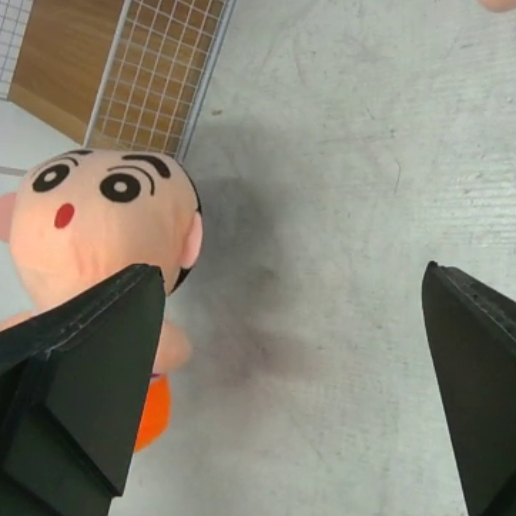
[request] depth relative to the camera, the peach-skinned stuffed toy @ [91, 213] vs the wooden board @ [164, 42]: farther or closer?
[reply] Closer
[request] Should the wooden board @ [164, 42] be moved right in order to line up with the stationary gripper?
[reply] Yes
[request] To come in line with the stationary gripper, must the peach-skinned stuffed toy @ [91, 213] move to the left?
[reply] No
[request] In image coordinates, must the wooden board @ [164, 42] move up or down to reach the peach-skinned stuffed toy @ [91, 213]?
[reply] Down
